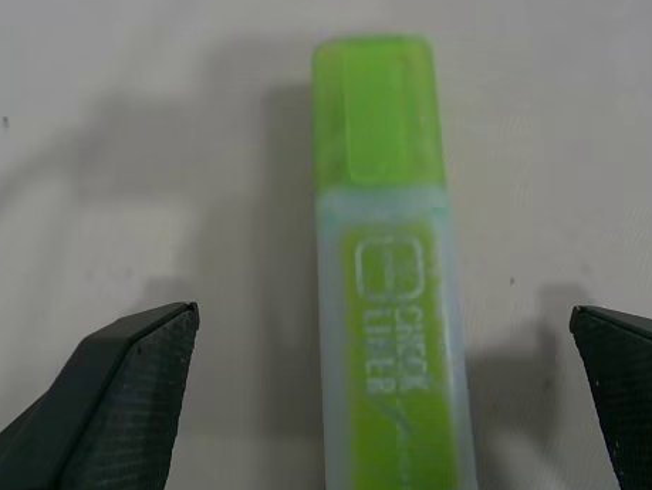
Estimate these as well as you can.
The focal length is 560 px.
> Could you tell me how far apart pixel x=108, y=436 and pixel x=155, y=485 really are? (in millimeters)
21
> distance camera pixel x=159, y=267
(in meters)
0.117
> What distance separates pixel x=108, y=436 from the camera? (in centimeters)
6.7
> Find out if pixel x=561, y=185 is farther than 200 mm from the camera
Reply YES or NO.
NO
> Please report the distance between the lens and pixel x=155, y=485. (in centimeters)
8.3
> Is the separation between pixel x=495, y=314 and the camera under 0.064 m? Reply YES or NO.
NO
